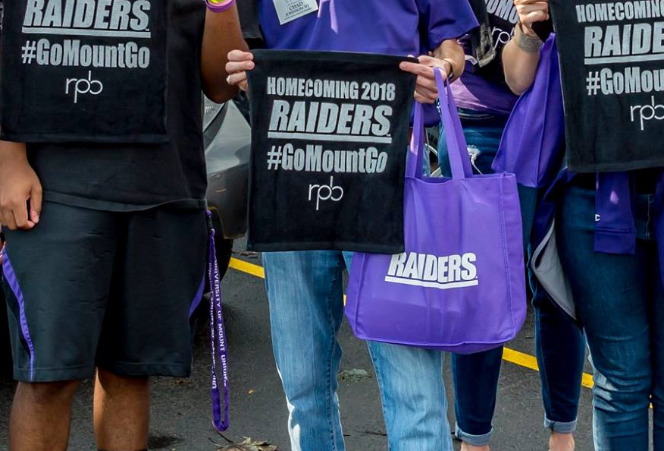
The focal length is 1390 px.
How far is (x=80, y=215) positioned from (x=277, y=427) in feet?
6.42

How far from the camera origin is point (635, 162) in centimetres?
343

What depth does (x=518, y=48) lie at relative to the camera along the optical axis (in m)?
3.65

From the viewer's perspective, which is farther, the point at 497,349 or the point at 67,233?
the point at 497,349

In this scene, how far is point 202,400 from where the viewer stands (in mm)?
5643

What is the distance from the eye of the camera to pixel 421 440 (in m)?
3.51

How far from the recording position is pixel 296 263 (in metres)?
3.71

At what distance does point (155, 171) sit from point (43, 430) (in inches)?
28.4

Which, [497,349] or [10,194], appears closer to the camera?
[10,194]

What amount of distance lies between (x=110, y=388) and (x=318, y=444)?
0.57 m

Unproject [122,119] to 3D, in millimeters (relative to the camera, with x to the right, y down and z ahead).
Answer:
(-513, -262, 3487)

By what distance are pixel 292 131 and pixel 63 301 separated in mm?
699

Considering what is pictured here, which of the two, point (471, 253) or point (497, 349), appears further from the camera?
point (497, 349)

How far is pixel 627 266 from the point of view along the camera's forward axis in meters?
3.54

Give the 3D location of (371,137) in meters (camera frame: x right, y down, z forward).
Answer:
(0.10, -0.22, 3.53)

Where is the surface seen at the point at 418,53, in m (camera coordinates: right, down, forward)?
(0.23, -0.46, 3.73)

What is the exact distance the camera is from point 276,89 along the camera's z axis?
3.51 metres

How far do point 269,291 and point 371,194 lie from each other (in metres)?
0.47

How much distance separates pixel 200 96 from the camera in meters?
3.72

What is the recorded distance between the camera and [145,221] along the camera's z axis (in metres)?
3.59

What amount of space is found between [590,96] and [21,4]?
141 cm
